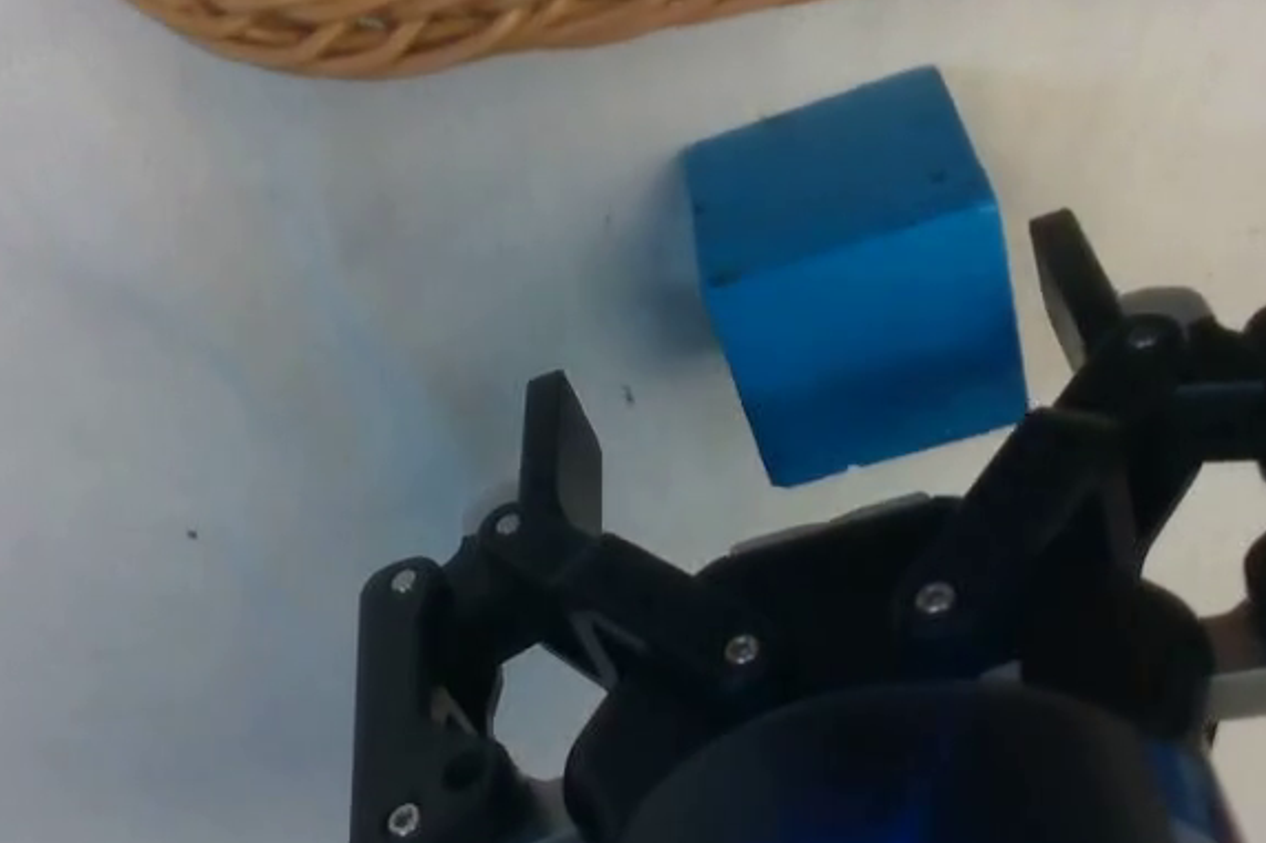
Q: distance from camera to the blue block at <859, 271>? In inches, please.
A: Roughly 8.7 in.
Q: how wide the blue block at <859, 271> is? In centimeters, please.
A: I'd estimate 4.9 cm.
